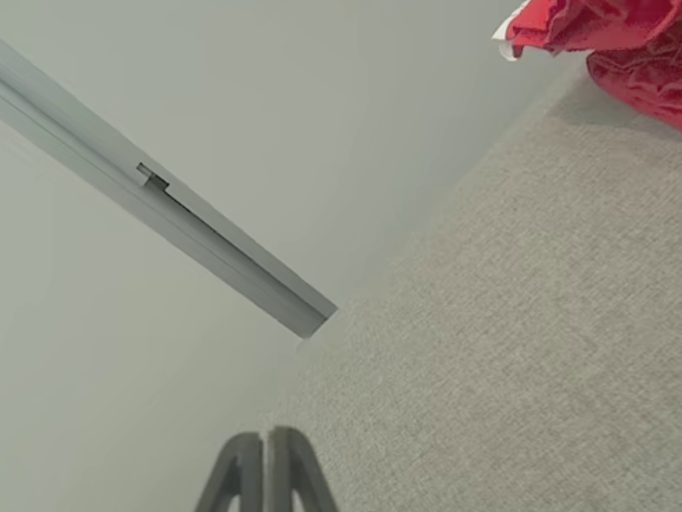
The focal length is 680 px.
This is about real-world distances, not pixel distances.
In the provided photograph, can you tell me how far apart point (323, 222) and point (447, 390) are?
1.536ft

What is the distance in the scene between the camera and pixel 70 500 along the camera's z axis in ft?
2.67

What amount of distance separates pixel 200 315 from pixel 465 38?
1.248ft

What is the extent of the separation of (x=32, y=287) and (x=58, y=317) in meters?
0.04

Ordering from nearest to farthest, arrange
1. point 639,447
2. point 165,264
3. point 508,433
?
point 639,447 → point 508,433 → point 165,264

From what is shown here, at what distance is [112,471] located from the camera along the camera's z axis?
80.8 centimetres

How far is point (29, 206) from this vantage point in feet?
2.27

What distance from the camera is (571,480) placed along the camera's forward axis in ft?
0.66

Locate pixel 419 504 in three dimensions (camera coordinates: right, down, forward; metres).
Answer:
(0.029, 0.089, 0.241)

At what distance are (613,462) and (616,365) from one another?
0.04 metres

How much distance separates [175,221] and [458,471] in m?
0.55

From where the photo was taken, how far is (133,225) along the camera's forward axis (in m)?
0.72

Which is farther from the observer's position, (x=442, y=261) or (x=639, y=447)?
(x=442, y=261)

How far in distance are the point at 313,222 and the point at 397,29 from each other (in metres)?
0.19

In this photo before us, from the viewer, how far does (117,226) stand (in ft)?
2.34

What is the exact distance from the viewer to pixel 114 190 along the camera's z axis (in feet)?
2.31

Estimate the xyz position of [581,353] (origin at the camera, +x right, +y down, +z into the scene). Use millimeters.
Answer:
(80, 33, 238)

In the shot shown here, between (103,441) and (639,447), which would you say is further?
(103,441)

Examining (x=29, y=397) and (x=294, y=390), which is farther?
(x=29, y=397)

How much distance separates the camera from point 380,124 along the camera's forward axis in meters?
0.71

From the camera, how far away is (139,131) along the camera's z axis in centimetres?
67.5

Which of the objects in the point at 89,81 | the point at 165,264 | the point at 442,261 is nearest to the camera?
the point at 442,261

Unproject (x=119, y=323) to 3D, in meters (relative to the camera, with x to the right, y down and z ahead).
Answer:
(-0.249, 0.073, 0.747)
